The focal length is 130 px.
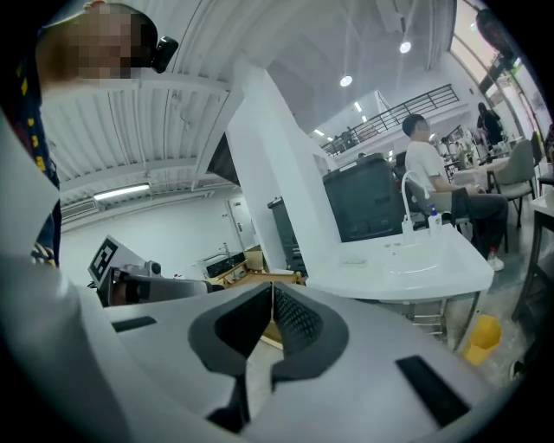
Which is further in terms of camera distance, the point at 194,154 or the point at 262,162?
the point at 194,154

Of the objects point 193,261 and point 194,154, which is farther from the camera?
point 193,261

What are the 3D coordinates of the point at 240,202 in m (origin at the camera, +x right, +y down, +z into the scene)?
(-1.373, -0.693, 4.854)

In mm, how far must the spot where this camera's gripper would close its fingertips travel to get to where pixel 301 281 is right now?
888

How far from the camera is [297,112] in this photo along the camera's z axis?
4.08m

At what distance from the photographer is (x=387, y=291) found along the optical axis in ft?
1.06

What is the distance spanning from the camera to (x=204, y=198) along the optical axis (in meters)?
4.09

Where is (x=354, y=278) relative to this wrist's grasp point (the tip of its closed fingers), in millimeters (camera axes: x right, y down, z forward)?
(347, 200, 389)

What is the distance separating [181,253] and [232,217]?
202.8 centimetres

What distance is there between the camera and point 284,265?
1.76 m

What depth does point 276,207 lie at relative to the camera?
5.085ft

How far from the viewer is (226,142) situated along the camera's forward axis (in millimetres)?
2197

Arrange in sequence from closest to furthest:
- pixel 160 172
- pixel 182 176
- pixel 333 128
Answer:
pixel 160 172
pixel 182 176
pixel 333 128

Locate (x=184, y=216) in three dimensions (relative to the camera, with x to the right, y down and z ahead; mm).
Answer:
(-2872, -110, 3633)

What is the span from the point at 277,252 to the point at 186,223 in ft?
11.16

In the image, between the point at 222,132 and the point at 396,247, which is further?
the point at 222,132

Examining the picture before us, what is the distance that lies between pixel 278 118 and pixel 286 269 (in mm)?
1708

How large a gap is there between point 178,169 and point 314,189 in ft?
9.69

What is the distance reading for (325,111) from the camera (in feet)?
14.02

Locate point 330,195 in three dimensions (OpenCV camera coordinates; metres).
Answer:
(0.451, -0.204, 1.043)

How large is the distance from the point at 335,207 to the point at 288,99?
4.52m

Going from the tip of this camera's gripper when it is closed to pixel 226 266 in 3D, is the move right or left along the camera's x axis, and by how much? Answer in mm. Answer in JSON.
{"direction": "left", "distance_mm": 623}

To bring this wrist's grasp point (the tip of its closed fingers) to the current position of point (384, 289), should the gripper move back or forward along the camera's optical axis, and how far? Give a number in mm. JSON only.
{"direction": "forward", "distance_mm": 229}

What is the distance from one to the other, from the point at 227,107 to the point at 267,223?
1659 mm

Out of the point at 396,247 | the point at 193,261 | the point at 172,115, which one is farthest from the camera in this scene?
the point at 193,261

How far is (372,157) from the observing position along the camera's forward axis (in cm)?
71.6

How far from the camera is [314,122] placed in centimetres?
480.7
